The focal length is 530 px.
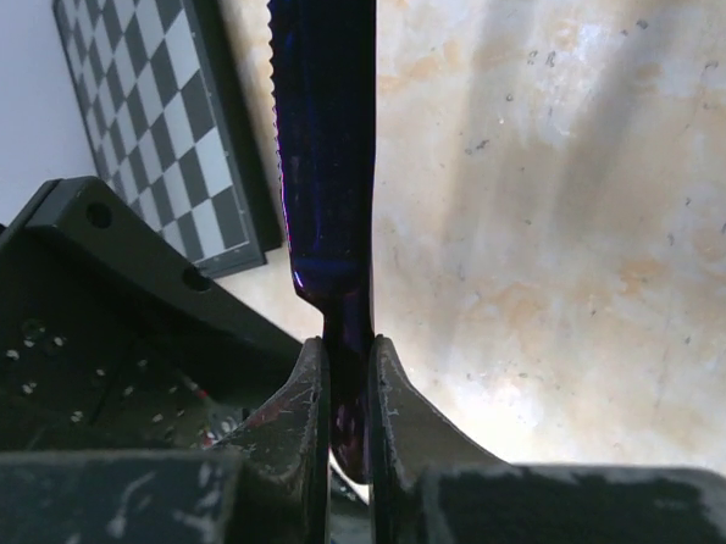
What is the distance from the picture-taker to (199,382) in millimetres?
184

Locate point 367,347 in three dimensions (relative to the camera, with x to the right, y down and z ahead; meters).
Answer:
(0.001, 0.019, 0.134)

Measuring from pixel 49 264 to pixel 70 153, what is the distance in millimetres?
563

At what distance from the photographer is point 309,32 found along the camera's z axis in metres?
0.092

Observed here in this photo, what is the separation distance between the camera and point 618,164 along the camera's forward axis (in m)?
0.158

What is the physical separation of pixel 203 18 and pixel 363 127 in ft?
0.822

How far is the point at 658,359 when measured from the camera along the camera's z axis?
16.2 centimetres

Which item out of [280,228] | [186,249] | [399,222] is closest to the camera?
[399,222]

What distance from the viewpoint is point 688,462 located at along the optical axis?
0.162 metres

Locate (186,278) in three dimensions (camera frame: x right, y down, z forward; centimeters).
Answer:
(-5.3, 0.2, 15.8)

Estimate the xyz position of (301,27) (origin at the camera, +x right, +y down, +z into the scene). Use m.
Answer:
(-0.011, -0.042, 0.091)

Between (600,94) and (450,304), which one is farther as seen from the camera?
(450,304)

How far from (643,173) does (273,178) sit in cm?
21.3

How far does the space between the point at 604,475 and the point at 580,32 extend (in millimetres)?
159

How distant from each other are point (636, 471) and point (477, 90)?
0.178 m

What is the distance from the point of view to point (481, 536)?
0.030m

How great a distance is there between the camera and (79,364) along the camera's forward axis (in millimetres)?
149

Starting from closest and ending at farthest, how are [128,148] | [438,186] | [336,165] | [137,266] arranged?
[336,165] → [137,266] → [438,186] → [128,148]

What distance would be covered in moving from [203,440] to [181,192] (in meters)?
0.233

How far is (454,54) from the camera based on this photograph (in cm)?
19.5

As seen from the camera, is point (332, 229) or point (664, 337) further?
point (664, 337)

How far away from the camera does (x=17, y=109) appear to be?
0.572 metres

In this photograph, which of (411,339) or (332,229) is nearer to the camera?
(332,229)
